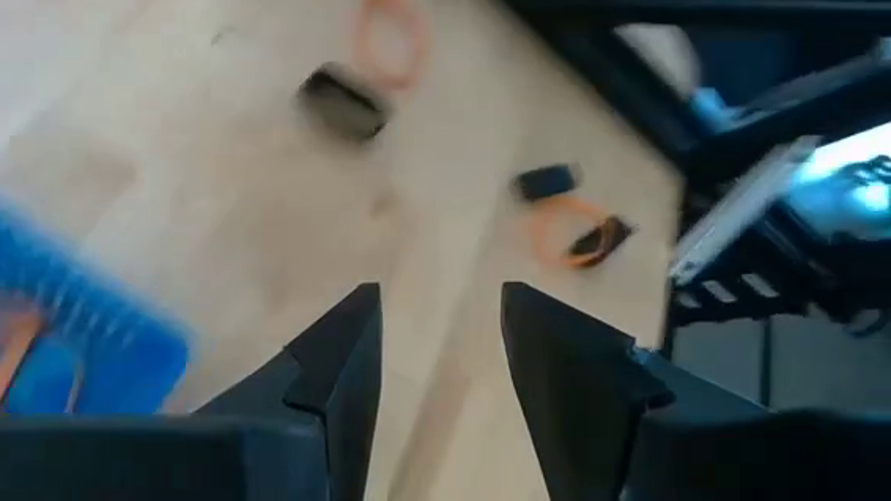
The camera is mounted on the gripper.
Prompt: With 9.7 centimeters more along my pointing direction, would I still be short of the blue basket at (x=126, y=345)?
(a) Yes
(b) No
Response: b

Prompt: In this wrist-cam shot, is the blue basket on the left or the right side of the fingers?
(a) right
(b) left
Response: b

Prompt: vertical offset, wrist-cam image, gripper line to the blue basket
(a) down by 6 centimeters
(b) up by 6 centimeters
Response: a

